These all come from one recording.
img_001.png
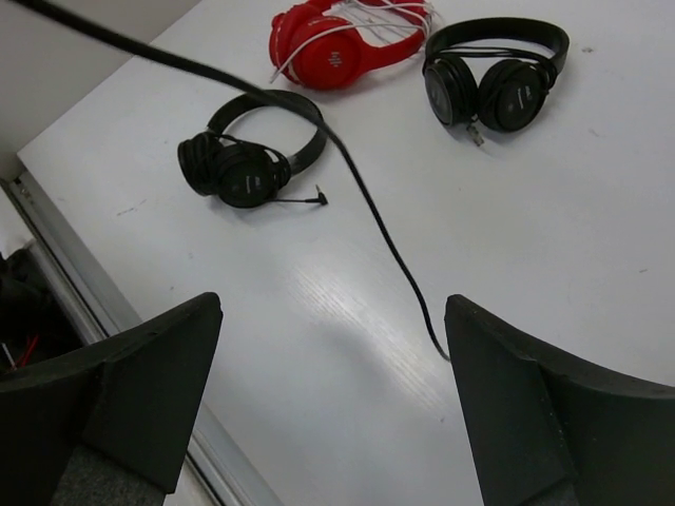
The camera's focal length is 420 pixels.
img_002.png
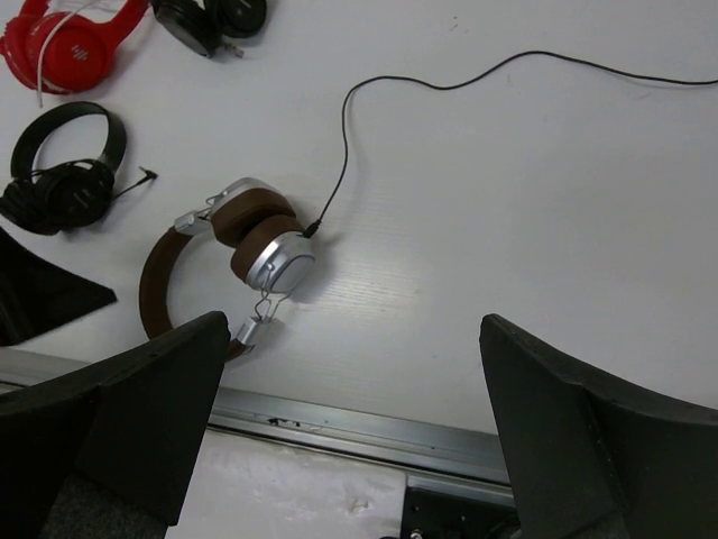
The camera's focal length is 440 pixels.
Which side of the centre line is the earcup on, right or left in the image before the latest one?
right
